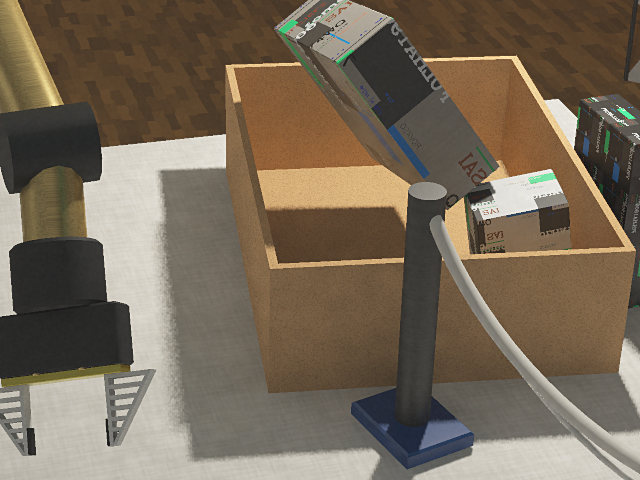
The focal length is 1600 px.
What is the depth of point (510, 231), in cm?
135.2
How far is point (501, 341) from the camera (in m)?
1.126
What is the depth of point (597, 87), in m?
3.584
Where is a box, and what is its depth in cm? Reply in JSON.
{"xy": [518, 215], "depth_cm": 134.4}
